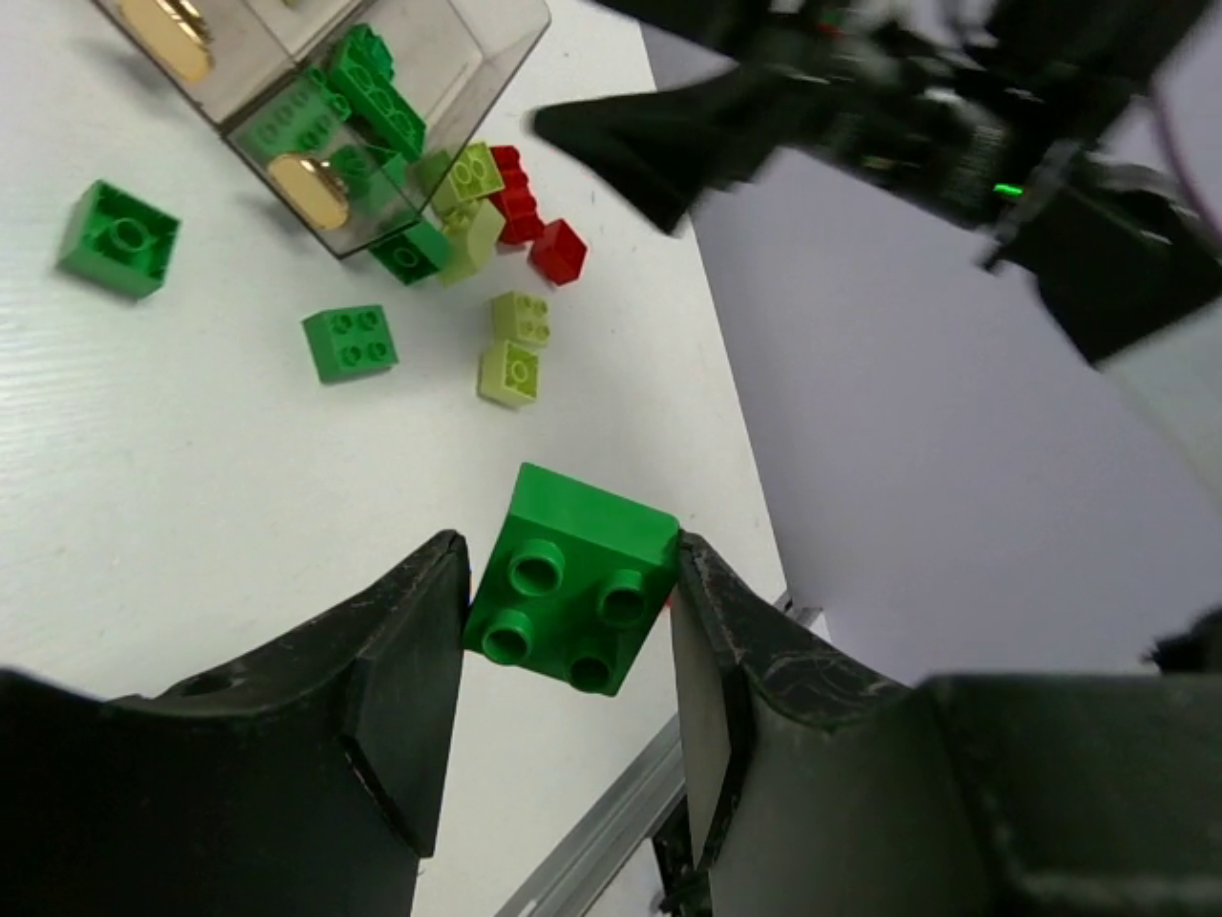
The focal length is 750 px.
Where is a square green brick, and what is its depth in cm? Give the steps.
Position in the image: (350, 339)
Opposite edges: (311, 353), (388, 330)
Size in the image = √((388 - 311)² + (353 - 330)²) = 80 px
Real size ≈ 4.1 cm
Distance = focal length × real size / size in the image = 750 × 4.1 / 80 = 38.4 cm
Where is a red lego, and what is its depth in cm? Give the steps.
Position in the image: (558, 253)
Opposite edges: (542, 236), (580, 274)
Size in the image = √((580 - 542)² + (274 - 236)²) = 54 px
Real size ≈ 3.7 cm
Distance = focal length × real size / size in the image = 750 × 3.7 / 54 = 51.4 cm
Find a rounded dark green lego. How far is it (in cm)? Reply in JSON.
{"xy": [537, 564], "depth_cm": 13.1}
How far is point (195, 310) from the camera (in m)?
0.330
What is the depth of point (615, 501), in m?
0.139
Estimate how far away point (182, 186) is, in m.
0.333
